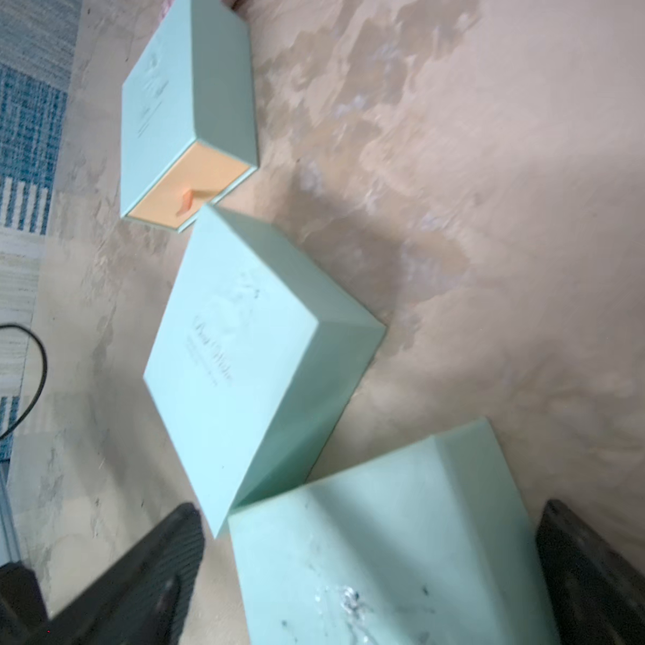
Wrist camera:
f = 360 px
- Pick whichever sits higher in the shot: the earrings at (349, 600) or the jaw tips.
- the jaw tips
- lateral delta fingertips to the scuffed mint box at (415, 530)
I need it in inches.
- 0.4 inches to the right
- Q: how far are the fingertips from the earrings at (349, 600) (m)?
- 0.019 metres
